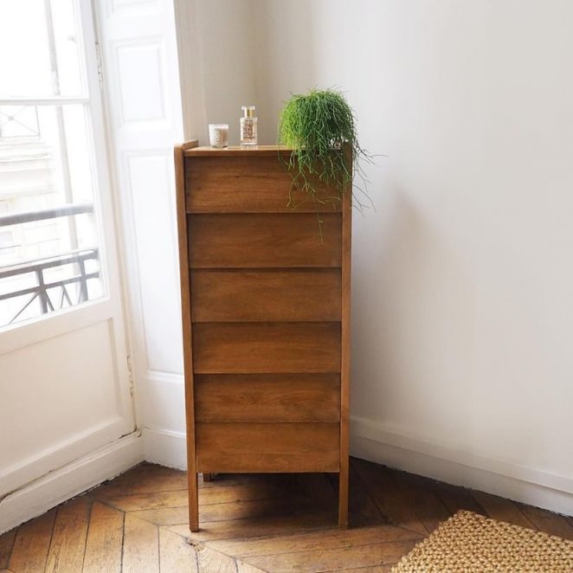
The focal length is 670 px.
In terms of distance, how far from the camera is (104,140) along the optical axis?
2.37m

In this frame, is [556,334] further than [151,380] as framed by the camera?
No

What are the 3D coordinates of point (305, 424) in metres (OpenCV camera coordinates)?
(0.06, 0.43, 2.09)

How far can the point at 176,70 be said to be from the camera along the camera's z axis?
7.20 ft

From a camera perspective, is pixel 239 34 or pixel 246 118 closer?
pixel 246 118

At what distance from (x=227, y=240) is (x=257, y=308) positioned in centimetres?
22

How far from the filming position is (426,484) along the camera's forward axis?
2383 mm

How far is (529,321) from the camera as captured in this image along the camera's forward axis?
6.89 feet

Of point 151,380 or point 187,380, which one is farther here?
point 151,380

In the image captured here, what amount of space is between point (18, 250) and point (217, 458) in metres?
0.93

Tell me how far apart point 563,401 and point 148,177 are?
157 centimetres

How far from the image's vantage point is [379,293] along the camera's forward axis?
2.39 meters

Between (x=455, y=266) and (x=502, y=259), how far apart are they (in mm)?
158

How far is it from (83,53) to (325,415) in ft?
4.78

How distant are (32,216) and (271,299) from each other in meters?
0.86

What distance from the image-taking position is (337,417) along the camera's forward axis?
2.07m

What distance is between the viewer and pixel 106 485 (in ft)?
8.04

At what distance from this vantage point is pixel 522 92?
77.3 inches

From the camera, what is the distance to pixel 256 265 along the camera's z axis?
77.7 inches

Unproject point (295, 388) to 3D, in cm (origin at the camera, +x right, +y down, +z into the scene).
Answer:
(3, 31, 206)

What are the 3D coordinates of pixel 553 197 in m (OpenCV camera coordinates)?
(0.79, -0.26, 1.97)
